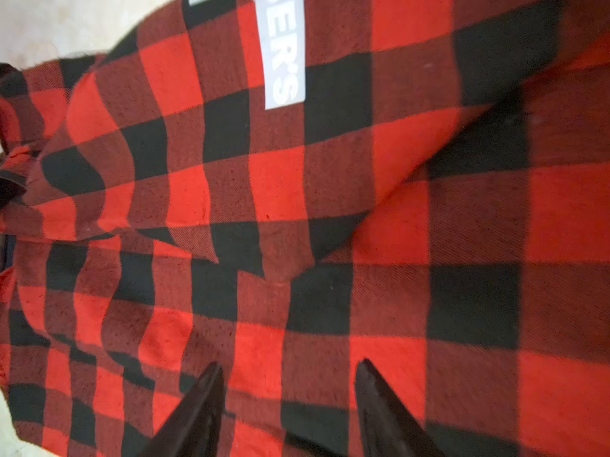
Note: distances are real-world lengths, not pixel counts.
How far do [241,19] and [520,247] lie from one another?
174 mm

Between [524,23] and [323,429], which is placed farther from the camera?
[323,429]

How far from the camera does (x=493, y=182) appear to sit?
4.85 inches

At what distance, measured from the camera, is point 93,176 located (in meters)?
0.18

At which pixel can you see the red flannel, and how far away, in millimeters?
(320, 197), 138 millimeters

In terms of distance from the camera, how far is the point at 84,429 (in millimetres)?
230

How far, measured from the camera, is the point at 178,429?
2.41 inches

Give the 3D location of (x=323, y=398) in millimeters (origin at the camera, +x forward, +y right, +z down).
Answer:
(150, 10, 92)

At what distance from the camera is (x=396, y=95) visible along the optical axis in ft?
0.39

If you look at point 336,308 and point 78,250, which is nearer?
point 336,308

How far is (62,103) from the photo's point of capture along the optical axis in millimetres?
213

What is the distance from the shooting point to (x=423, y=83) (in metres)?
0.12

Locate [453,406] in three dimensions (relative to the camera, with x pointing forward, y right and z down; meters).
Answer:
(0.128, 0.071, 0.081)

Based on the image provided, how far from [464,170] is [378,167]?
0.129 feet

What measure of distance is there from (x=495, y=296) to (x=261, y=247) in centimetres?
11.7

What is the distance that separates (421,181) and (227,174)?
10.9 centimetres

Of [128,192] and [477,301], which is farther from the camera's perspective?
[128,192]

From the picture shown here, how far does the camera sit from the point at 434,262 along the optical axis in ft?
0.43
